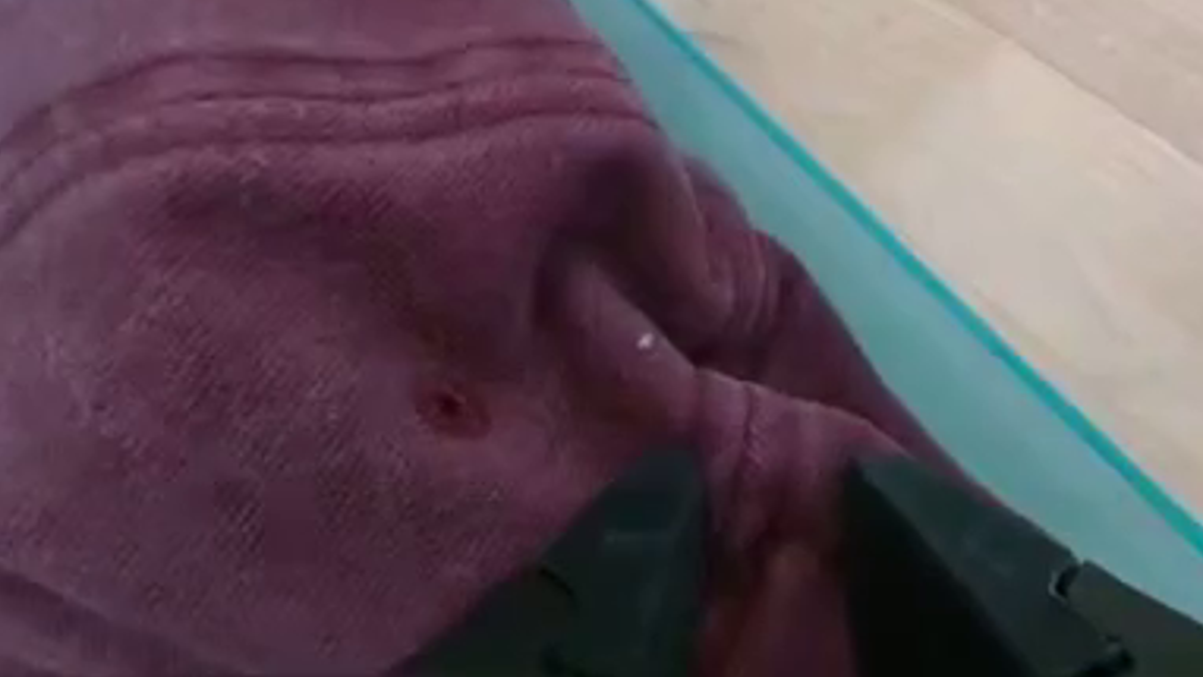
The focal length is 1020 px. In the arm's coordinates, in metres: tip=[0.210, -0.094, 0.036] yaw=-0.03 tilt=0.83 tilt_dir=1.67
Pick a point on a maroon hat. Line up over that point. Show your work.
Maroon hat: at (250, 275)
Where the gripper would land: (771, 472)
Error right in the image ≈ -0.045 m
Error up in the image ≈ 0.011 m
Image right, in the arm's axes = (cos(yaw), sin(yaw)) = (cos(-0.03), sin(-0.03)) = (1.000, -0.030)
Image up, in the arm's axes = (-sin(yaw), cos(yaw)) = (0.030, 1.000)
Move = error right * image right + error up * image up = -0.045 * (1.000, -0.030) + 0.011 * (0.030, 1.000) = (-0.045, 0.012) m
Goal = tip + move = (0.210, -0.094) + (-0.045, 0.012) = (0.165, -0.082) m
Distance to move = sqrt((-0.045)^2 + 0.012^2) = 0.047 m
Lined up to begin with (within 0.02 m)? 0.047 >= 0.02, so no
